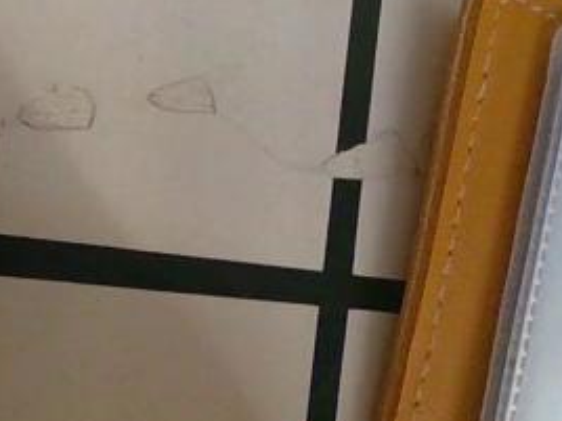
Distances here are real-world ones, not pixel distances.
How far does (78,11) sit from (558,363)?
6.8cm

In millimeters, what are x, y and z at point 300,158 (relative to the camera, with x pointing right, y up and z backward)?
(2, 6, -95)

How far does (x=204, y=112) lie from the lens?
0.295 feet

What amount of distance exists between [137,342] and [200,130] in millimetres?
23

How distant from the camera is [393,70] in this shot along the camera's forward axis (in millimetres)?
100

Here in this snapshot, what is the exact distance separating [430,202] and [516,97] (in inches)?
0.66

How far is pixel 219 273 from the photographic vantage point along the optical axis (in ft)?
0.296

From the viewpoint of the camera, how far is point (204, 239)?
89mm

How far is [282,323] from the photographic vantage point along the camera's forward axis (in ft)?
0.306

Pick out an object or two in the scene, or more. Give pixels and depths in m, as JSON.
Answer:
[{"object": "card holder", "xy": [435, 275], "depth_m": 0.095}]

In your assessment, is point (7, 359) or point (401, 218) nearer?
point (7, 359)

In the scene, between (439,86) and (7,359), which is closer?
(7,359)

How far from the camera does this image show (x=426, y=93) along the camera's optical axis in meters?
0.102

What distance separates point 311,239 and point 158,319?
0.020m

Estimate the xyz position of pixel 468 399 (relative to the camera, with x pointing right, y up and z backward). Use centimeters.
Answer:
(2.3, -2.3, -9.8)

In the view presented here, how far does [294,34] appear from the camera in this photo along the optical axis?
0.095m

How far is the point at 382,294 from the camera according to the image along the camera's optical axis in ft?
0.325
